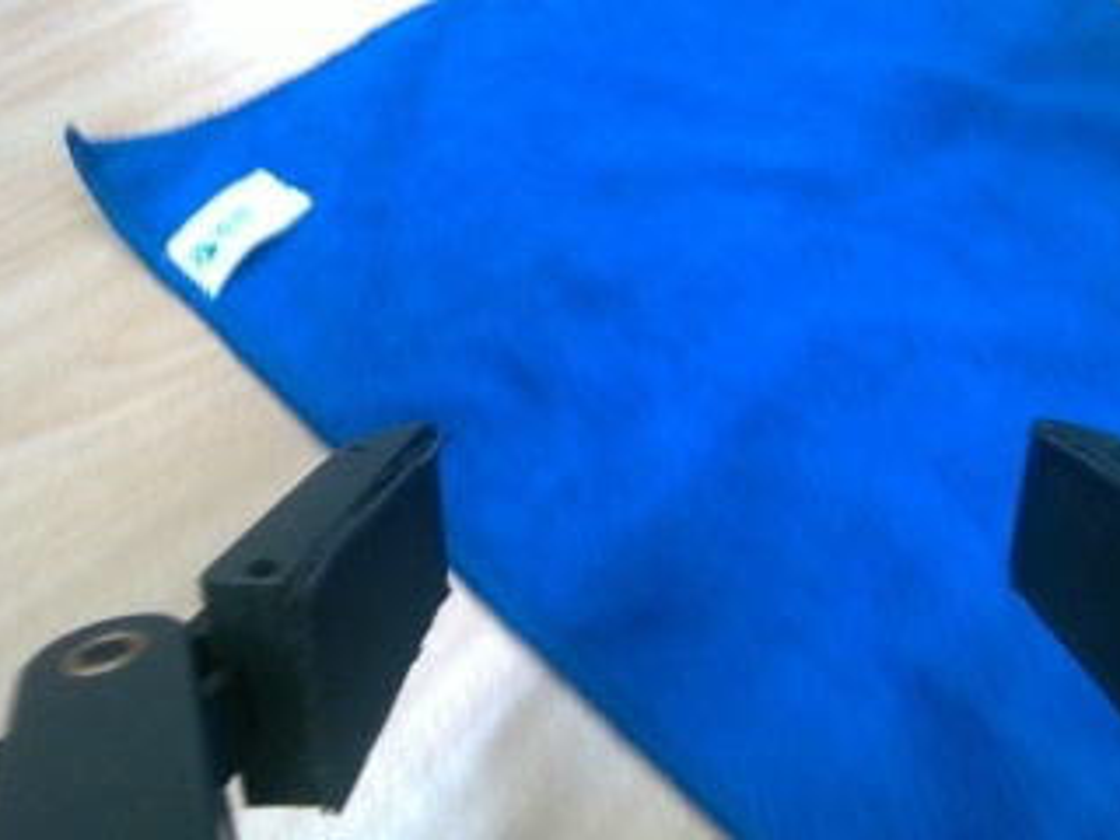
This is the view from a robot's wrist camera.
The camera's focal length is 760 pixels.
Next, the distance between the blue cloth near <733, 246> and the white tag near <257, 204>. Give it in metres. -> 0.127 m
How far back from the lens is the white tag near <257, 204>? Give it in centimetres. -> 20.2 cm
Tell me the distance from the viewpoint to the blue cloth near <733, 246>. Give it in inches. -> 7.9 in
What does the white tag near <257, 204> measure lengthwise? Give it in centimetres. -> 3.5 cm
